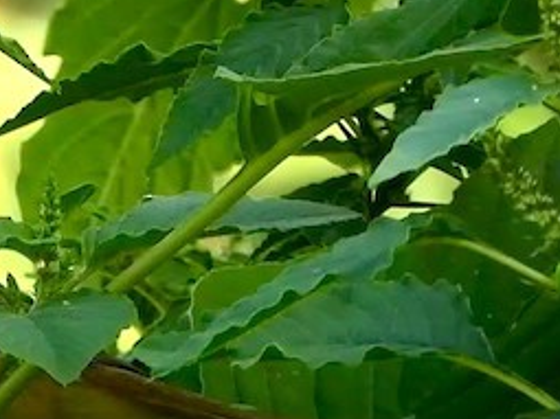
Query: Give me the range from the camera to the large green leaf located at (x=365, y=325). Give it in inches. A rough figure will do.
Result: Approx. 28 inches.
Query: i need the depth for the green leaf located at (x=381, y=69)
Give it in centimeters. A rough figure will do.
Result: Approx. 67 centimeters.
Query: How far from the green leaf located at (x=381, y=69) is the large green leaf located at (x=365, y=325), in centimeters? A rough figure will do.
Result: Approx. 6 centimeters.
